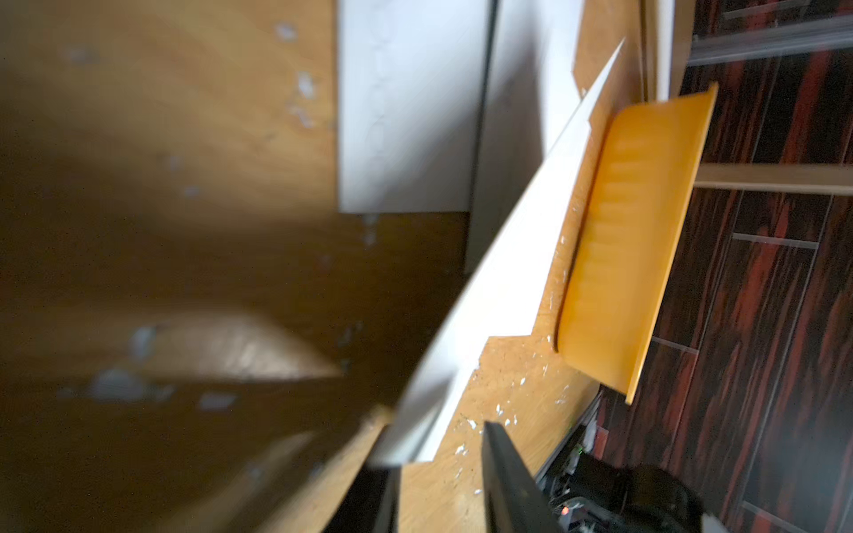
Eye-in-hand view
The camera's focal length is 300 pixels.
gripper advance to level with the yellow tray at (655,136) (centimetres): 18
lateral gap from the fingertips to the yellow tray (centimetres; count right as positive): 16
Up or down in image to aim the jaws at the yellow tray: up
